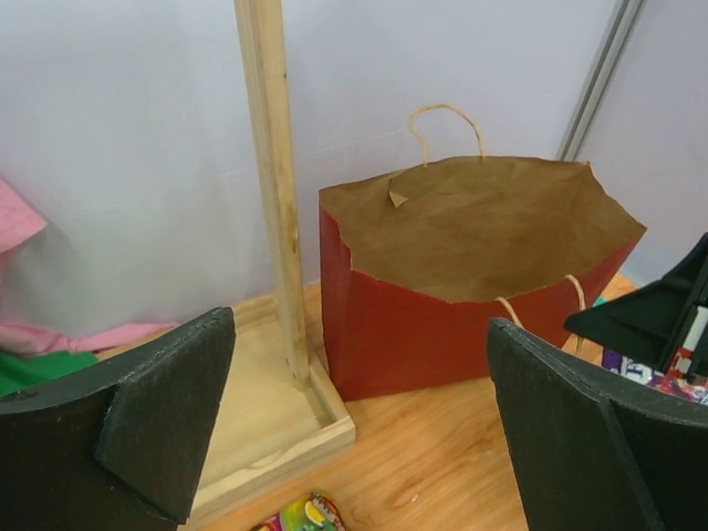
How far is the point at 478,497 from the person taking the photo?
48.6cm

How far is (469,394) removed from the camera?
0.58m

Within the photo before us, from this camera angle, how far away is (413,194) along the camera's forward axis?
49.5 centimetres

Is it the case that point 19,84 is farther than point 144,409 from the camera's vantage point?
Yes

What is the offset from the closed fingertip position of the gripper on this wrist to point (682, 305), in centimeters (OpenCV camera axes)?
(22.5, 0.7, 14.8)

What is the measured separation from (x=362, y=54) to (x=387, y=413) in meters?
0.44

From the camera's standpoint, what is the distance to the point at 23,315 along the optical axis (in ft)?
1.59

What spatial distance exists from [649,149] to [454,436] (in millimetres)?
564

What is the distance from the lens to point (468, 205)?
52.6 centimetres

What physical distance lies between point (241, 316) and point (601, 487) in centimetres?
57.4

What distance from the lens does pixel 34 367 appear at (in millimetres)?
480

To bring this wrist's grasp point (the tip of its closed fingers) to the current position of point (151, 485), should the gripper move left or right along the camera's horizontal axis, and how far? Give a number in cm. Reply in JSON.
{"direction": "left", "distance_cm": 4.5}

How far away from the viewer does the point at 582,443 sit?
0.09 metres

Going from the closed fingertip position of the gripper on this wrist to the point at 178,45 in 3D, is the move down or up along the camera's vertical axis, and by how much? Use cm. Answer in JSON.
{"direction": "up", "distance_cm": 22.7}

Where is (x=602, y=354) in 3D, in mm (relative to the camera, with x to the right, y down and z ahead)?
(350, 123, 620)

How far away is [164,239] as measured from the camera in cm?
51.9

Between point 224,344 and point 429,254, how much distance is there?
18.24 inches

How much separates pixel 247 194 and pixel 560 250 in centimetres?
39.8

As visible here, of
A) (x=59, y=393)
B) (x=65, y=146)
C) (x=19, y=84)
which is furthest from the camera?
(x=65, y=146)

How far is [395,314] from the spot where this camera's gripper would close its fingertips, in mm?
257

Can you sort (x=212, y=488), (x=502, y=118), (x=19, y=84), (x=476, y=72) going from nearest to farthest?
(x=19, y=84) < (x=212, y=488) < (x=476, y=72) < (x=502, y=118)

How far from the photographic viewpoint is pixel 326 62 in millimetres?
484

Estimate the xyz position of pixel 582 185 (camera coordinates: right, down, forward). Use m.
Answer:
(0.250, -0.095, 0.484)

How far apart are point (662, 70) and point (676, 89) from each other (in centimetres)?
3.6

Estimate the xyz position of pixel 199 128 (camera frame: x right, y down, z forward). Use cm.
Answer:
(-17.2, -15.0, 45.8)

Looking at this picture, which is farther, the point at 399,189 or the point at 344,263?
the point at 399,189

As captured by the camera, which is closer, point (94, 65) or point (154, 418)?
point (154, 418)
